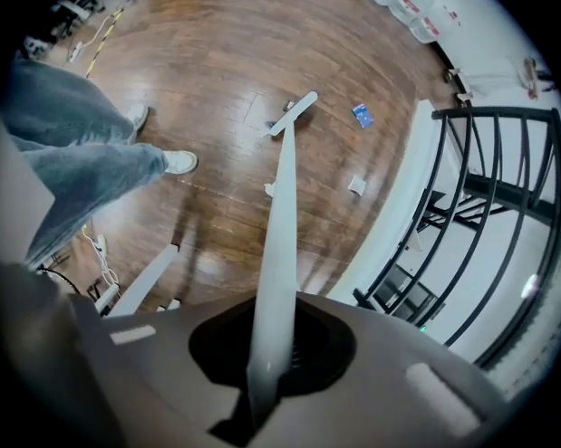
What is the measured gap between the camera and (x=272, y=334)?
0.070 meters

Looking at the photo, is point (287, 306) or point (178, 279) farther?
point (178, 279)

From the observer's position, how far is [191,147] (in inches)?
20.07

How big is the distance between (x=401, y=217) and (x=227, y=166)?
3.497ft

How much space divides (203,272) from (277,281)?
0.865 m

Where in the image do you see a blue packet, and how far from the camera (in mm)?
(362, 115), 554 mm

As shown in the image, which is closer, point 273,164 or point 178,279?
point 273,164

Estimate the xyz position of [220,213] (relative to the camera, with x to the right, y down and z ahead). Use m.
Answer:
(-0.298, -0.054, 0.647)

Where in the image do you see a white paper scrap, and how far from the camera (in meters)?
(358, 185), 0.700 meters

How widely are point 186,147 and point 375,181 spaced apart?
103.3 centimetres

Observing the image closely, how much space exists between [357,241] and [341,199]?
33.7 centimetres

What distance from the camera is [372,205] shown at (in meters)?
0.767

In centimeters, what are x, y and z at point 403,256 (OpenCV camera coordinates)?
(431.3, 116.0, 379.0)

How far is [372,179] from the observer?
0.701m

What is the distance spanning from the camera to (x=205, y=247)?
0.700m

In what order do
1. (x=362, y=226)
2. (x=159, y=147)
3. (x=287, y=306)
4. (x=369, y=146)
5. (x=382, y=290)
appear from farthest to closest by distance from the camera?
(x=382, y=290)
(x=362, y=226)
(x=369, y=146)
(x=159, y=147)
(x=287, y=306)

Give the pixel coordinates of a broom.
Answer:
[280, 229]

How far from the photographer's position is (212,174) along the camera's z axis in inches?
22.55

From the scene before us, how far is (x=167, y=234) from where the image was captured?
0.638 meters

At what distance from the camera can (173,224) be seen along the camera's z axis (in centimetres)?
62.4
